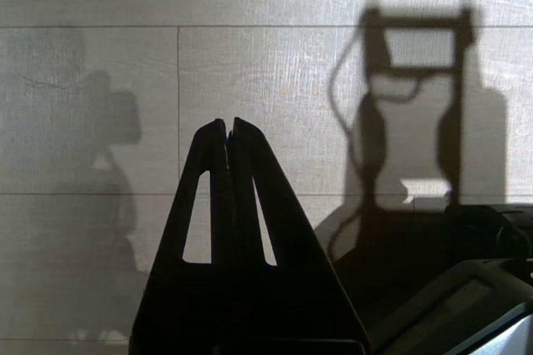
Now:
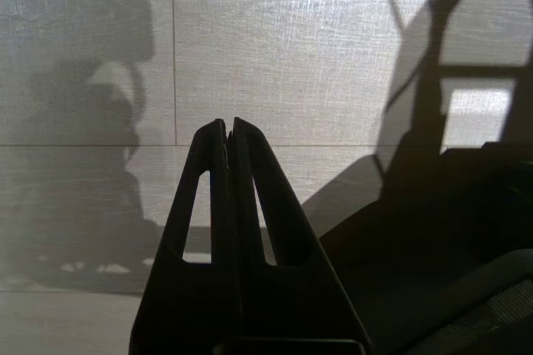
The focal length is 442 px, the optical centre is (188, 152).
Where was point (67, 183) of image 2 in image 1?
[82, 229]
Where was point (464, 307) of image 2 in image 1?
[427, 309]
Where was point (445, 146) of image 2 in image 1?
[411, 195]
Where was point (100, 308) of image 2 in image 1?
out of view
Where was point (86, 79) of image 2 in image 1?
[105, 136]
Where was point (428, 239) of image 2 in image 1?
[408, 284]
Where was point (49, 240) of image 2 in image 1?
[61, 284]
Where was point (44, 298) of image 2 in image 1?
[51, 346]
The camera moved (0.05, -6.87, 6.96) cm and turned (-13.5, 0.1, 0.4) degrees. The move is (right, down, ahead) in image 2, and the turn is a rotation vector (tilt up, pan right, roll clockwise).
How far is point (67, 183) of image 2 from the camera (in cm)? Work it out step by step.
Same point in image 1: (82, 229)
Lens distortion: small
Corrected for the turn = (82, 229) rotated by (13.5, -0.1, -0.4) degrees = (83, 125)
Disparity in y = 125 - 183 = -58 px
Pixels from centre = 125 - 152 = -27 px
Depth = (focal length * move down - pixels from centre * move ahead) / disparity = (442 * (-6.87) - (-27) * 6.96) / (-58) = (-3036.54 - (-187.92)) / (-58) = -2848.62 / (-58) = 49.1 cm
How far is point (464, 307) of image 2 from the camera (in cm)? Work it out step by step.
Same point in image 1: (427, 309)
Lens distortion: small
Corrected for the turn = (427, 309) rotated by (13.5, -0.1, -0.4) degrees = (414, 197)
Disparity in y = 197 - 307 = -110 px
Pixels from centre = 197 - 152 = 45 px
Depth = (focal length * move down - pixels from centre * move ahead) / disparity = (442 * (-6.87) - 45 * 6.96) / (-110) = (-3036.54 - 313.2) / (-110) = -3349.74 / (-110) = 30.5 cm
